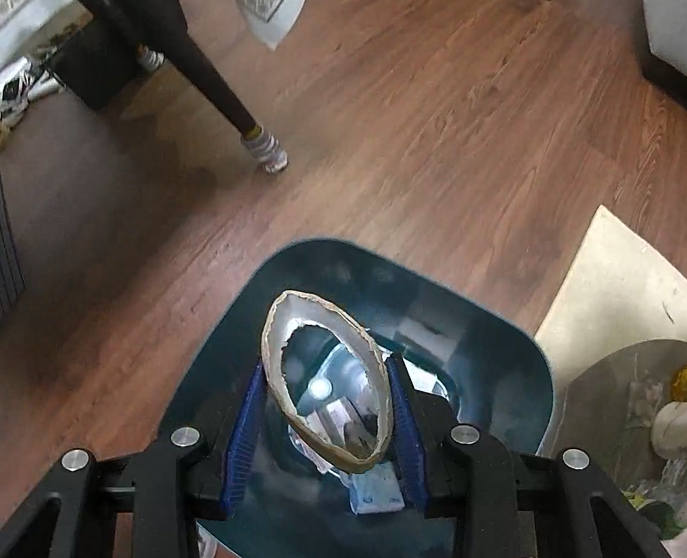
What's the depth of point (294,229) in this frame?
582mm
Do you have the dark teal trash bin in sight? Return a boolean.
True
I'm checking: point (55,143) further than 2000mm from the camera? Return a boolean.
False
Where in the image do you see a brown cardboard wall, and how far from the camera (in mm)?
Not visible
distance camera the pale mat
485mm
